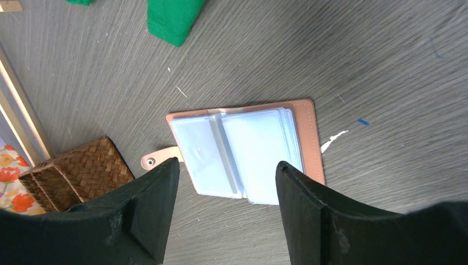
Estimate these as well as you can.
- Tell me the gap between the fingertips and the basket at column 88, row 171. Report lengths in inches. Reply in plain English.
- approx 10.6 inches
